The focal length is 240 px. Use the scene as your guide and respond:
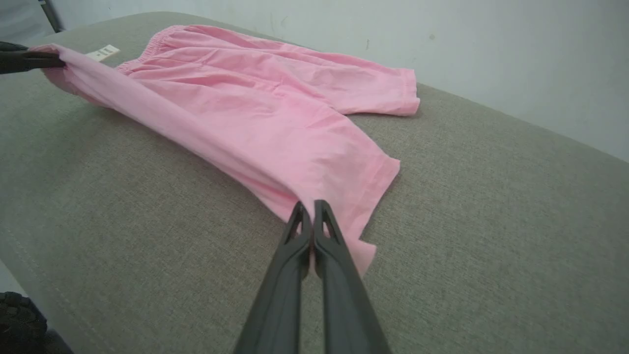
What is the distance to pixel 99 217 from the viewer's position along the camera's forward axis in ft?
0.598

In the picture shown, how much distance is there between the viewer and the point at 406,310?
0.501 ft

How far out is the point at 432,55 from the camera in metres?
0.489

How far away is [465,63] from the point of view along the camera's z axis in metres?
0.467

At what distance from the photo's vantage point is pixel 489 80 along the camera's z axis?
0.463 meters

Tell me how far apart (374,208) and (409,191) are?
0.135 ft

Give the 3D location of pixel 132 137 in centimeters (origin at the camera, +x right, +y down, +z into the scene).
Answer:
(-17.2, -3.7, 22.6)

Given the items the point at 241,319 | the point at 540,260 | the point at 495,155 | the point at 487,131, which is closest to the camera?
the point at 241,319

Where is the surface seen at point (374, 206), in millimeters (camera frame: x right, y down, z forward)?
(49, 24, 192)

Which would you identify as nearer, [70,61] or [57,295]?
[57,295]

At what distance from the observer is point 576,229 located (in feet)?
0.662

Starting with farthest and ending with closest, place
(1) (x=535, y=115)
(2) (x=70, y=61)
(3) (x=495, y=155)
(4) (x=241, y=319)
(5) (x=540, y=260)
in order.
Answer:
(1) (x=535, y=115) → (3) (x=495, y=155) → (2) (x=70, y=61) → (5) (x=540, y=260) → (4) (x=241, y=319)

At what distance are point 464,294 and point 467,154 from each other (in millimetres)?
152

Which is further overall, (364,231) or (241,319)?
(364,231)

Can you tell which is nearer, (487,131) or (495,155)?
(495,155)

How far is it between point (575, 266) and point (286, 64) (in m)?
0.341

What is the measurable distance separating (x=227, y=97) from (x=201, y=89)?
0.030m

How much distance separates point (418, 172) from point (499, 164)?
0.099 m

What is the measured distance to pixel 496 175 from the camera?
9.27 inches

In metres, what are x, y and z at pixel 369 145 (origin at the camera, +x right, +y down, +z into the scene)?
(0.051, -0.027, 0.218)

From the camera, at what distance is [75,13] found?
3.520 ft

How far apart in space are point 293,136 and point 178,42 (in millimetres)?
211

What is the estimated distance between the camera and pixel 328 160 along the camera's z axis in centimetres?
18.7
